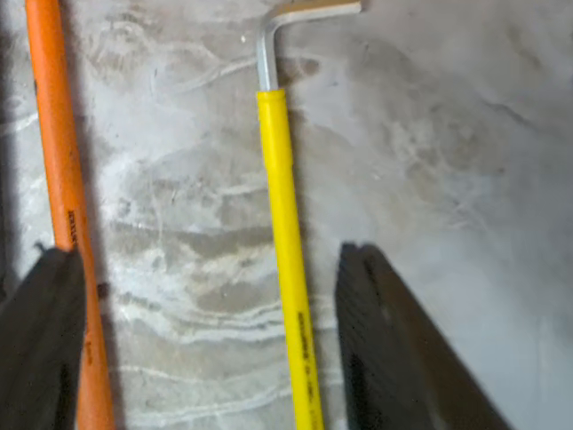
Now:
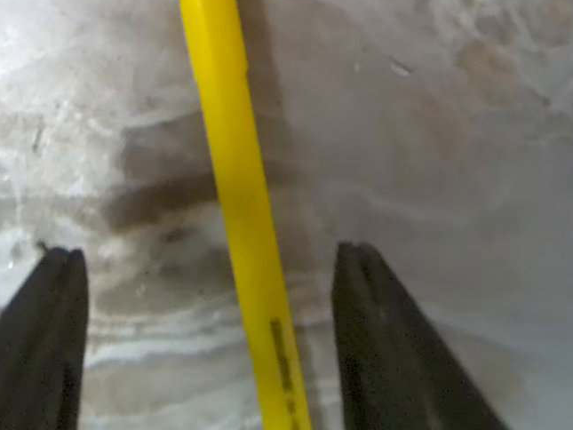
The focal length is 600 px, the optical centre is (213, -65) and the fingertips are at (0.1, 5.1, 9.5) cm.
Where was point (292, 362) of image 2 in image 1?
[310, 345]
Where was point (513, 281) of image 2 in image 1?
[441, 313]
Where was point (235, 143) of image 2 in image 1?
[285, 207]
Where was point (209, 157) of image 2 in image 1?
[269, 215]
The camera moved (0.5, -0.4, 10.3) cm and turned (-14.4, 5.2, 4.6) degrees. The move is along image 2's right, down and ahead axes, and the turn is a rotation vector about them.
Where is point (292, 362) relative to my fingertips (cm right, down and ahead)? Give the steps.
In image 1: (310, 345)
Lens distortion: small
With the camera's turn undone = (310, 345) rotated by (14.4, -5.2, -4.6) degrees = (269, 144)
Parallax in y = 144 - 362 = -218 px
Pixels from centre = 144 - (-65) = 209 px
Depth = (focal length × move down - pixels from centre × move ahead) / parallax = (600 × (-0.4) - 209 × 10.3) / (-218) = (-240 - 2152.7) / (-218) = -2392.7 / (-218) = 11.0 cm
Right of the camera ≈ 1.5 cm
Down from the camera ≈ 7.3 cm
From the fingertips = (right, down, depth) - fingertips = (1.5, 7.3, 11.0) - (0.1, 5.1, 9.5) = (1.4, 2.2, 1.5) cm
Is that point where the fingertips would close? no
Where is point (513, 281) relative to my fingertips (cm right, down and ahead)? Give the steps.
In image 1: (441, 313)
Lens distortion: small
With the camera's turn undone = (441, 313) rotated by (14.4, -5.2, -4.6) degrees = (380, 106)
Parallax in y = 106 - 281 = -175 px
Pixels from centre = 106 - (-65) = 171 px
Depth = (focal length × move down - pixels from centre × move ahead) / parallax = (600 × (-0.4) - 171 × 10.3) / (-175) = (-240 - 1761.3) / (-175) = -2001.3 / (-175) = 11.4 cm
Right of the camera ≈ 5.7 cm
Down from the camera ≈ 6.1 cm
From the fingertips = (right, down, depth) - fingertips = (5.7, 6.1, 11.4) - (0.1, 5.1, 9.5) = (5.6, 1.0, 1.9) cm
Is that point where the fingertips would close? no
